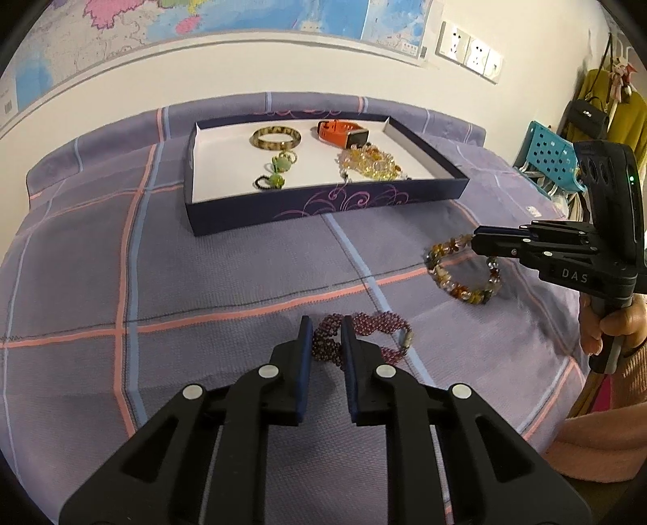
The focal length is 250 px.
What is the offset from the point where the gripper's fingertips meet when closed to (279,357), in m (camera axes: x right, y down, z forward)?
(-0.017, 0.003, -0.040)

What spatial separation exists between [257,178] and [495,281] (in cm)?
24.3

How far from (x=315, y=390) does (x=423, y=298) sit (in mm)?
100

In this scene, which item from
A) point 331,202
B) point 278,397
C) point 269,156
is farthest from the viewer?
point 269,156

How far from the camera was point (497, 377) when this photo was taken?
0.131m

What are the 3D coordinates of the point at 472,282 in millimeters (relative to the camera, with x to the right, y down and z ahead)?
(127, 19, 186)

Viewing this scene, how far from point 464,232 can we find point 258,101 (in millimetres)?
343

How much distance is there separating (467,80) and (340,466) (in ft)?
2.306

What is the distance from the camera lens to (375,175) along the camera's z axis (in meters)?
0.260

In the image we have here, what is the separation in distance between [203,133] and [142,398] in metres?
0.299

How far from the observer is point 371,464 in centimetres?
9.4

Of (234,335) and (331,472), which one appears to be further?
(234,335)

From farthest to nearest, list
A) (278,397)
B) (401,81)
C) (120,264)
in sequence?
(401,81), (120,264), (278,397)

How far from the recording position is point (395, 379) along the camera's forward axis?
7.3cm

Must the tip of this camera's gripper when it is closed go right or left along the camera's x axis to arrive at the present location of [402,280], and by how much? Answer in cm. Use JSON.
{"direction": "right", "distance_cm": 5.7}

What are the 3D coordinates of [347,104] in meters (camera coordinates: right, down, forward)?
(0.040, -0.274, 0.373)

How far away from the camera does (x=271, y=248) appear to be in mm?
178

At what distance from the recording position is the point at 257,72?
29.4cm

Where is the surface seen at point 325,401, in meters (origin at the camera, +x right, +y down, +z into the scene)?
(0.000, 0.073, 0.116)

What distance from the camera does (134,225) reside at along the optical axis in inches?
6.49

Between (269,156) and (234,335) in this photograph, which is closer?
(234,335)

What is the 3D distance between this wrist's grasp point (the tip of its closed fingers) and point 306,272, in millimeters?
48

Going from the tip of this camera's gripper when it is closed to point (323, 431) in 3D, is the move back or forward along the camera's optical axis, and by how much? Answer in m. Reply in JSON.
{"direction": "back", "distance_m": 0.026}

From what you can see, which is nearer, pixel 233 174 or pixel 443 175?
pixel 233 174

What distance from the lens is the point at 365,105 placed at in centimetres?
38.3

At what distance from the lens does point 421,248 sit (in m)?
0.203

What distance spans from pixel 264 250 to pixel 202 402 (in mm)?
125
